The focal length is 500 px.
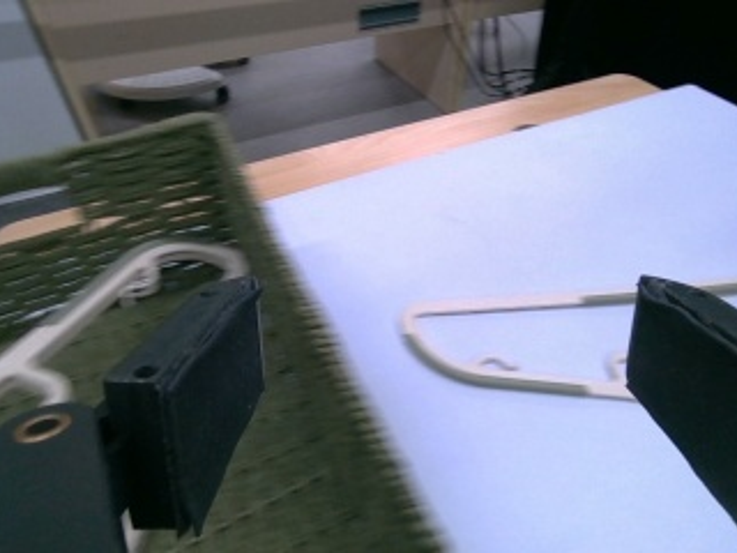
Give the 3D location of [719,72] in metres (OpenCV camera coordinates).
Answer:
(0.746, -0.434, 1.014)

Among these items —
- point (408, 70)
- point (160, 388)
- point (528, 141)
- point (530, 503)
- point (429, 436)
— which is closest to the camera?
point (160, 388)

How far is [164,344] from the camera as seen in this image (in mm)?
74

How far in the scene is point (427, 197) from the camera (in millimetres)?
451

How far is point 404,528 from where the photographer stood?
14.7 cm

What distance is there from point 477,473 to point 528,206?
10.10 inches

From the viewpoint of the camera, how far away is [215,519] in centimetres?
25.4

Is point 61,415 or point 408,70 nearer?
point 61,415

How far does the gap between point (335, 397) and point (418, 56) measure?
1.904 m

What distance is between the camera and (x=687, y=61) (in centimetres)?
108.7

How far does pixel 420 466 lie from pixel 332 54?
2196 mm

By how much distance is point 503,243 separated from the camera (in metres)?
0.408

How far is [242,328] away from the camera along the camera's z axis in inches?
3.51

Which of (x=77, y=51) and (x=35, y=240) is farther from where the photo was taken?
(x=77, y=51)

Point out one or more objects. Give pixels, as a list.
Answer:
- table hanger (551, 302)

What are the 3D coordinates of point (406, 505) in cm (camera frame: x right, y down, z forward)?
(1.1, 6.7, 14.5)

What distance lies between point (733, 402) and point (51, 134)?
4.927 ft

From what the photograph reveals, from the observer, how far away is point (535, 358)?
1.070ft
